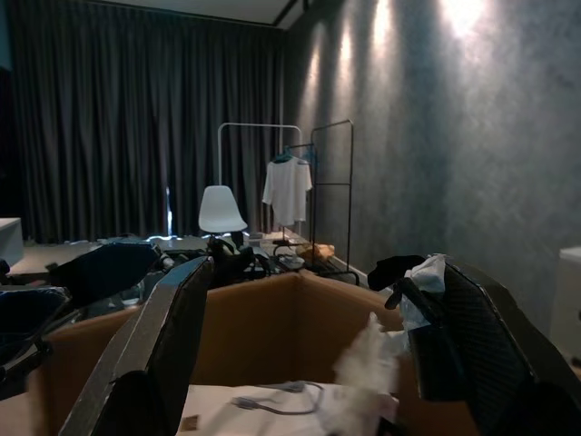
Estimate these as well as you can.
| 3D distance between pixel 505,411 and pixel 445,276 | 0.033 m |
| camera depth of pixel 526,354 | 0.069 m |
| pixel 149,254 range from camera | 0.243 m |
| point-to-point distance pixel 149,254–pixel 474,272 | 0.208 m |
